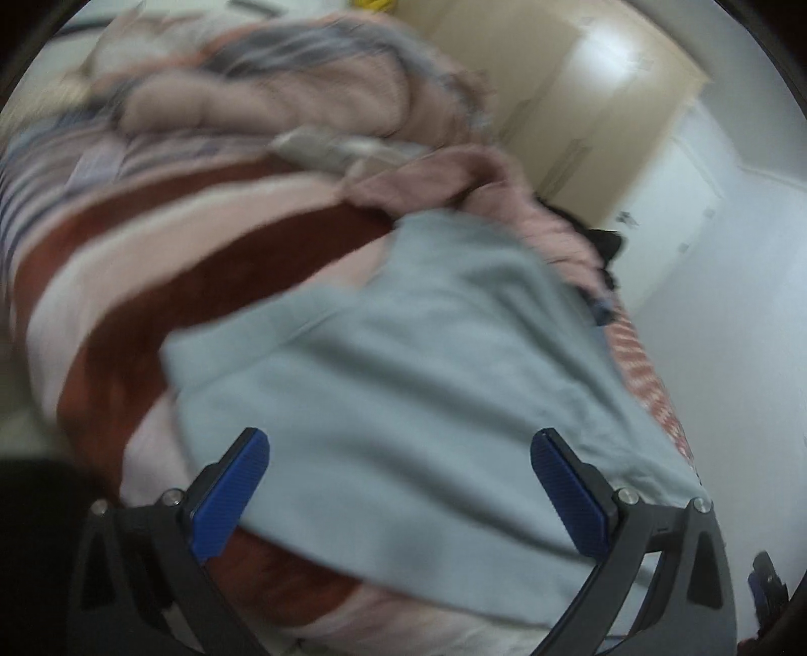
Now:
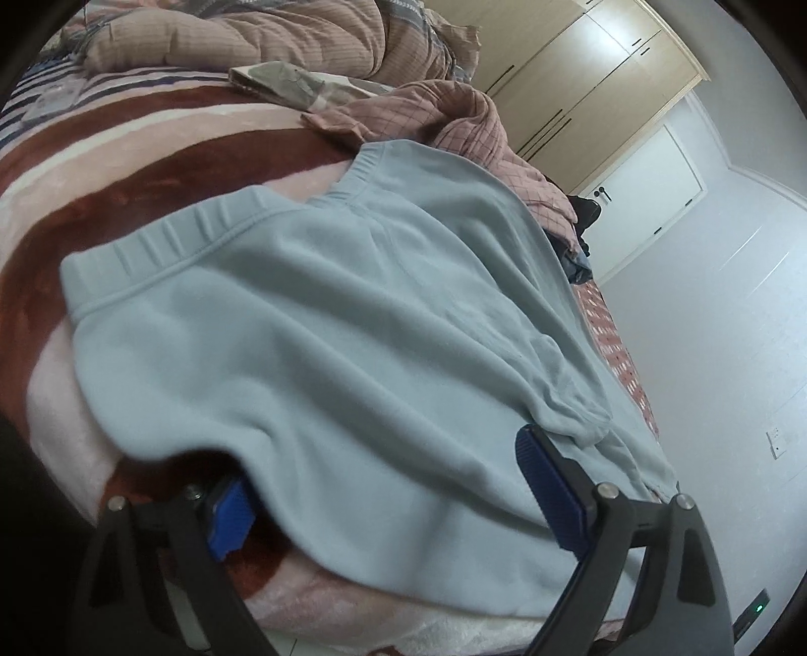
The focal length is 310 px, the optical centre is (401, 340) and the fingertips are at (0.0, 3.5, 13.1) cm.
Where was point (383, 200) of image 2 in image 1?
[425, 276]
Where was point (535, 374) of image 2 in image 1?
[565, 422]
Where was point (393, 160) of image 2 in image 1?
[430, 235]
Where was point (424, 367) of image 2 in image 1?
[469, 425]
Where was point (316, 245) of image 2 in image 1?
[375, 325]
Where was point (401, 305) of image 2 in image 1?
[447, 373]
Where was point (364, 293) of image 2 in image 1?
[415, 366]
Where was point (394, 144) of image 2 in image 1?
[429, 216]
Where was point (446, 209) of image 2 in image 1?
[480, 278]
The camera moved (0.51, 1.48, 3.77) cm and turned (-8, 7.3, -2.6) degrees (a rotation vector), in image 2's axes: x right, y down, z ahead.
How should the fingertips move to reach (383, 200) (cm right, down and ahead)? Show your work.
Same point in image 1: (425, 276)
Lens distortion: too large to triangulate
Estimated depth ~ 19.7 cm
Right of the camera ~ -1.2 cm
Down from the camera ~ -9.6 cm
From the fingertips = (right, down, depth) - fingertips = (-1.2, -9.6, 19.7) - (0.0, 3.5, 13.1) = (-1.2, -13.1, 6.6) cm
If I closed now, would that point be between the fingertips? no
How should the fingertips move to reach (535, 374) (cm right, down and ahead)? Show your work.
Same point in image 1: (565, 422)
Lens distortion: too large to triangulate
Estimated depth ~ 21.1 cm
Right of the camera ~ 9.8 cm
Down from the camera ~ 2.5 cm
From the fingertips = (right, down, depth) - fingertips = (9.8, 2.5, 21.1) - (0.0, 3.5, 13.1) = (9.8, -1.0, 8.0) cm
If I closed now, would that point be between the fingertips? no
